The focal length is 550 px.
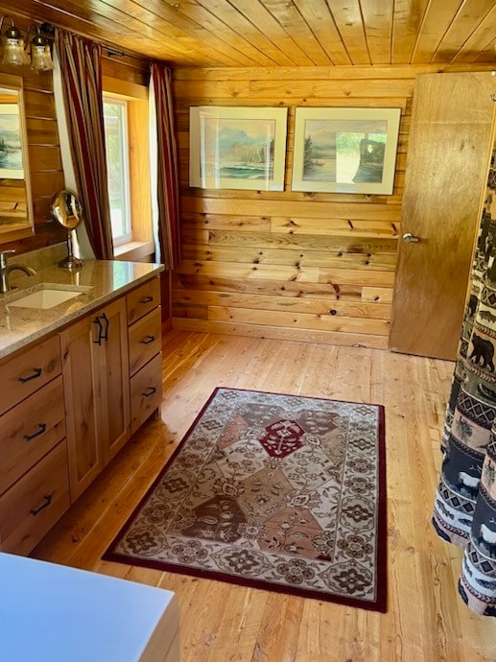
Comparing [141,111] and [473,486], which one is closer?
[473,486]

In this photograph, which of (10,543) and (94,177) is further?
(94,177)

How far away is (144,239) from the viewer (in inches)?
165

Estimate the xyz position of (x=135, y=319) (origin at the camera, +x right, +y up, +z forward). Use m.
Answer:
(-0.55, 0.06, 2.68)

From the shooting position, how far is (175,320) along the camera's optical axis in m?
4.72

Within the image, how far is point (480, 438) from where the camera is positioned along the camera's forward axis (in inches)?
70.9

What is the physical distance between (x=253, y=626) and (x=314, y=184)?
10.2 feet

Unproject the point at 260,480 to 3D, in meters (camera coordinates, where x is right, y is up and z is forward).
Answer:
(0.06, -0.71, 2.64)

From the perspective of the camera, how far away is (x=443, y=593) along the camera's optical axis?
202 cm

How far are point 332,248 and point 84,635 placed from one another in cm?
370

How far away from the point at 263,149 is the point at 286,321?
138 centimetres

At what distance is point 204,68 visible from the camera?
4035 millimetres

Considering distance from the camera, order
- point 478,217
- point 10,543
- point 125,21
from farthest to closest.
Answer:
point 478,217 > point 125,21 > point 10,543

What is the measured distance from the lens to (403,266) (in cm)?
404

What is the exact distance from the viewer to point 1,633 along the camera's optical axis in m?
0.87

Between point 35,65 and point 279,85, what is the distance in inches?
81.5

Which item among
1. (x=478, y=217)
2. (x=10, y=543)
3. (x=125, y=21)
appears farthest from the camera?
(x=478, y=217)

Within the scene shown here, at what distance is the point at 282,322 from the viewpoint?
178 inches

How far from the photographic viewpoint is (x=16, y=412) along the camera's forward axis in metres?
1.78

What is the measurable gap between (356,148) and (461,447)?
2713 mm

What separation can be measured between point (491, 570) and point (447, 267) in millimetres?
2654

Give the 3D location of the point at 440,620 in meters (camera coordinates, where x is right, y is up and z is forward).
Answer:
(0.65, -0.97, 1.90)
